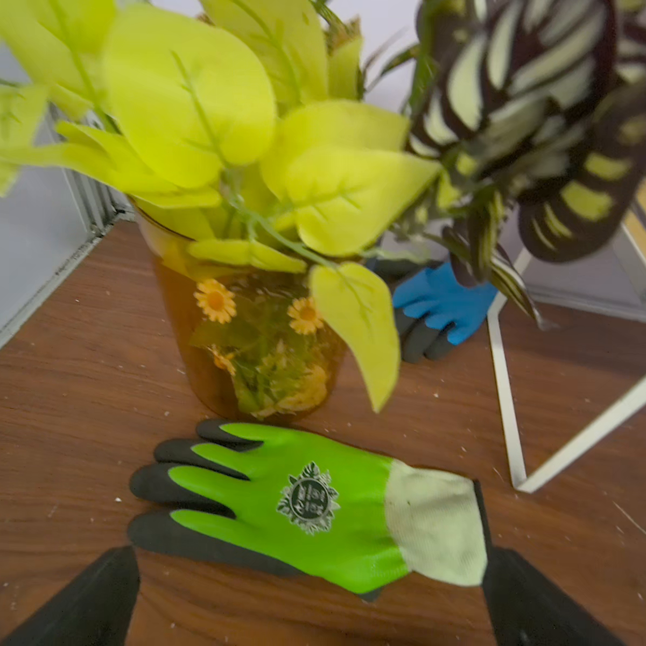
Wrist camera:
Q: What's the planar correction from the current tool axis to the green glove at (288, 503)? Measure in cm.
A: left 0.9 and down 11.2
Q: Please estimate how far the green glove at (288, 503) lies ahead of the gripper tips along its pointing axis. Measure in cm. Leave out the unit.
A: 11.1
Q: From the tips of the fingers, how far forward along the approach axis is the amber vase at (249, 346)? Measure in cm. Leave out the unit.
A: 14.4
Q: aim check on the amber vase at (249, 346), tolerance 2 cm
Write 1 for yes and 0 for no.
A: 0
